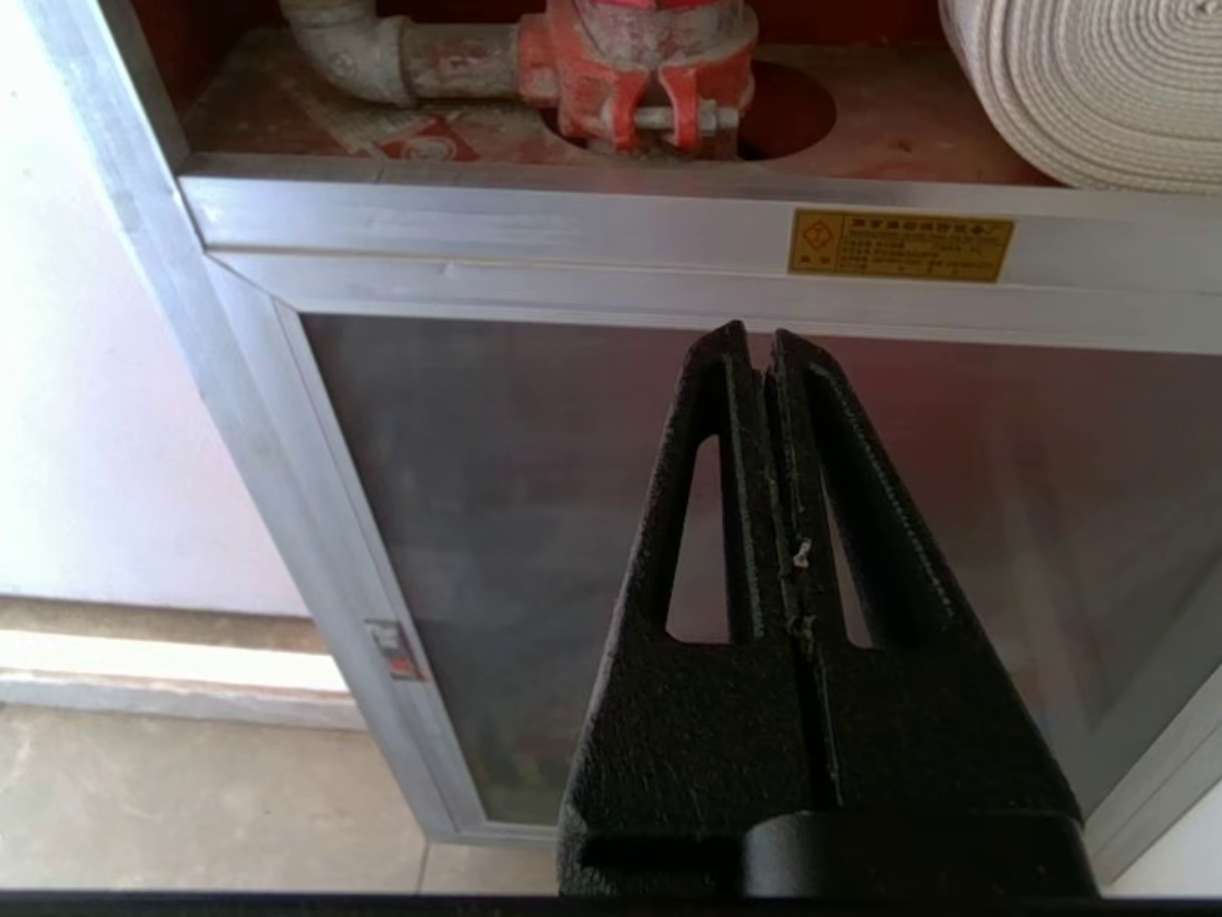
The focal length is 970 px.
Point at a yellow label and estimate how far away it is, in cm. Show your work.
Location: (849, 244)
Opposite edges: (792, 240), (1006, 251)
Apparent size = sqrt((1006 - 792)^2 + (251 - 240)^2) = 214 px
True size ≈ 9.1 cm
Depth = focal length * true size / apparent size = 970 * 9.1 / 214 = 41.2 cm
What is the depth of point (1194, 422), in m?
0.48
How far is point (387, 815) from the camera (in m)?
1.15
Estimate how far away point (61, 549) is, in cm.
103.3
